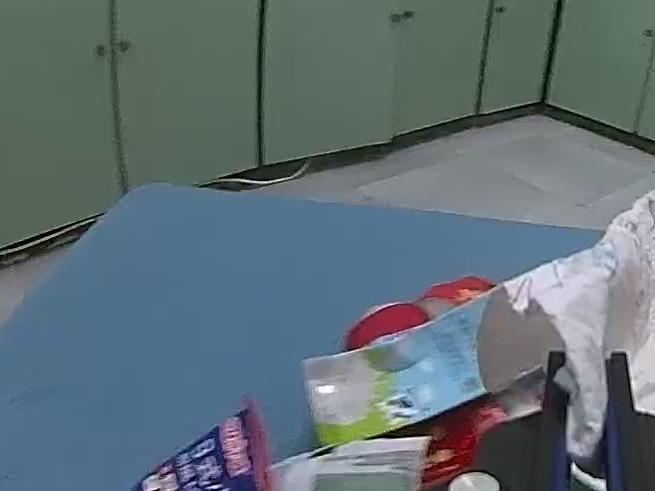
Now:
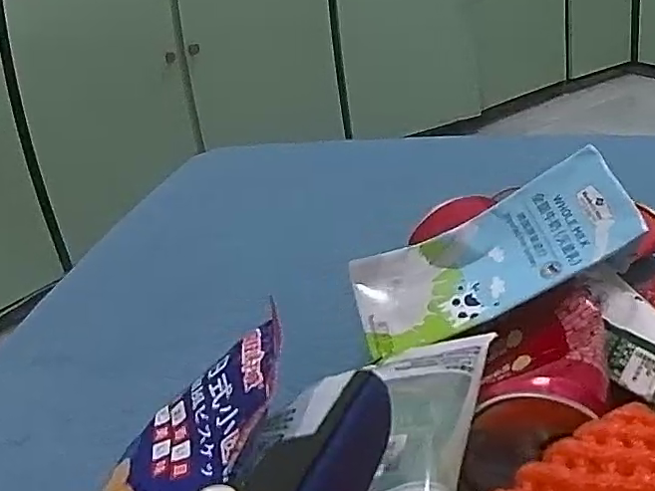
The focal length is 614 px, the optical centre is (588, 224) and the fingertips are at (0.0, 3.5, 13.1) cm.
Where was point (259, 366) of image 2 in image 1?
[245, 453]
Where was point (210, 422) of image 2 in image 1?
out of view
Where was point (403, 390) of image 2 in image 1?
[360, 484]
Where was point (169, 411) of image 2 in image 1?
[159, 480]
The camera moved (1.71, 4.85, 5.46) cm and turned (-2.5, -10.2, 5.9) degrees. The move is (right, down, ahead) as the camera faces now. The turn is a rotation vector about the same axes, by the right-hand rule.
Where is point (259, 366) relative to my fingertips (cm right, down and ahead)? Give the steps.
Match in image 1: (245, 453)
Lens distortion: too large to triangulate
Estimated depth ~ 17.8 cm
Right of the camera ~ -10.9 cm
Down from the camera ~ 4.7 cm
From the fingertips = (right, down, depth) - fingertips = (-10.9, 4.7, 17.8) - (0.0, 3.5, 13.1) = (-10.9, 1.2, 4.7) cm
If I closed now, would that point be between the fingertips? no
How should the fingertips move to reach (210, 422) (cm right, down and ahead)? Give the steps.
Match in image 1: out of view, so can't triangulate
Estimated depth ~ 16.8 cm
Right of the camera ~ -12.5 cm
Down from the camera ~ 6.6 cm
From the fingertips = (right, down, depth) - fingertips = (-12.5, 6.6, 16.8) - (0.0, 3.5, 13.1) = (-12.5, 3.1, 3.7) cm
If I closed now, would that point be between the fingertips? no
